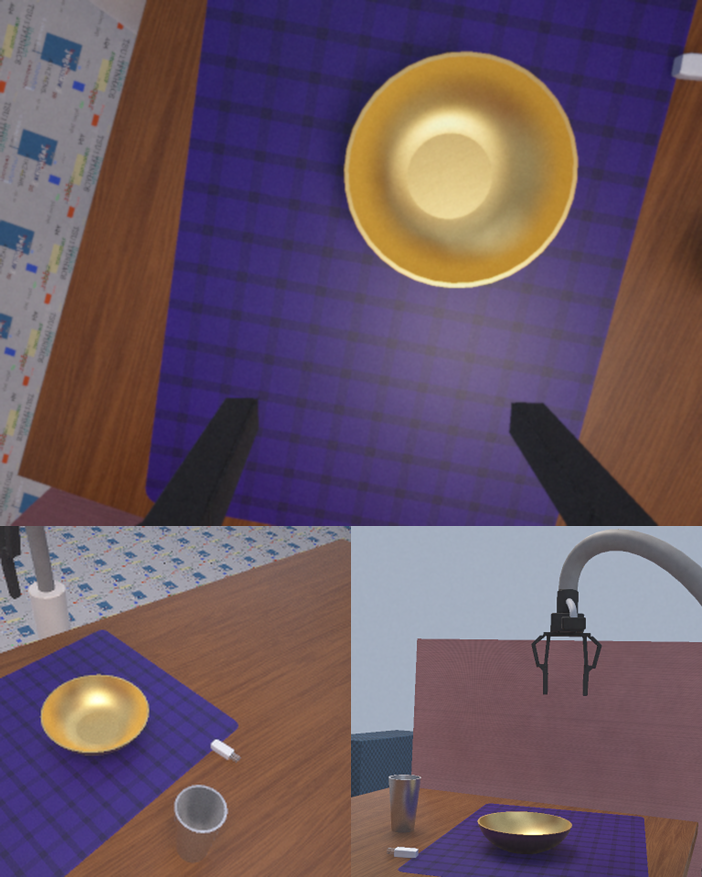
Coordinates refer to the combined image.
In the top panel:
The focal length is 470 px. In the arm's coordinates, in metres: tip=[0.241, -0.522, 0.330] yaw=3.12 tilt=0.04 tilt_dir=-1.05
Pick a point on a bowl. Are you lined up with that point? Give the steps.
Bowl: at (461, 169)
Where the gripper would land: (369, 264)
Offset right in the picture ≈ 0.080 m
Offset up in the picture ≈ 0.087 m
Picture right, in the arm's axes = (cos(yaw), sin(yaw)) = (cos(3.12), sin(3.12)) = (-1.000, 0.022)
Picture up, in the arm's axes = (-sin(yaw), cos(yaw)) = (-0.022, -1.000)
Move = offset right · picture right + offset up · picture up = 0.080 · (-1.000, 0.022) + 0.087 · (-0.022, -1.000) = (-0.082, -0.085) m
Goal = tip + move = (0.241, -0.522) + (-0.082, -0.085) = (0.159, -0.607) m
Distance to move = √((-0.082)² + (-0.085)²) = 0.118 m
Lined up (within 0.02 m)? 0.118 ≥ 0.02, so no
